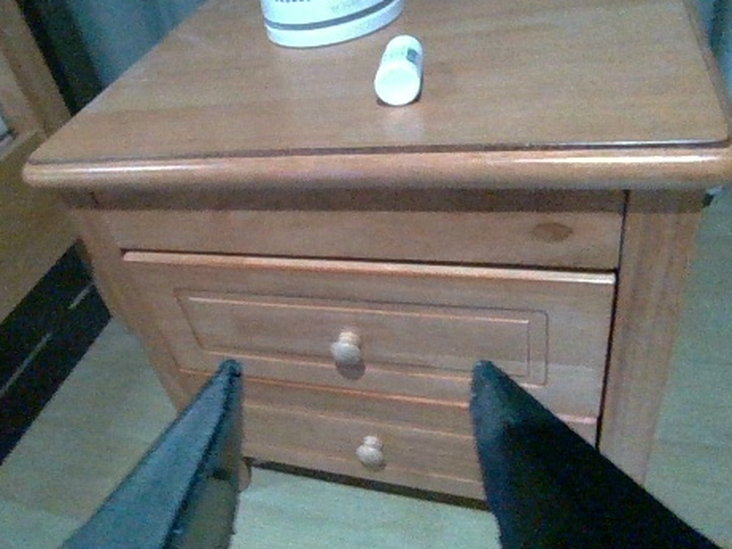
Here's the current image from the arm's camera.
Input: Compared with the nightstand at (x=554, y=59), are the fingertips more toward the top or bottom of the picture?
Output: bottom
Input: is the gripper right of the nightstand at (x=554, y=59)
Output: no
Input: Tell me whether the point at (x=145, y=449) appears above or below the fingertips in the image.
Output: below
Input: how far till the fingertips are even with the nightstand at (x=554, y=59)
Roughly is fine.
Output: approx. 37 centimeters
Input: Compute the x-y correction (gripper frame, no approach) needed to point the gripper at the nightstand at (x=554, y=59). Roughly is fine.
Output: right 17 centimeters / down 4 centimeters
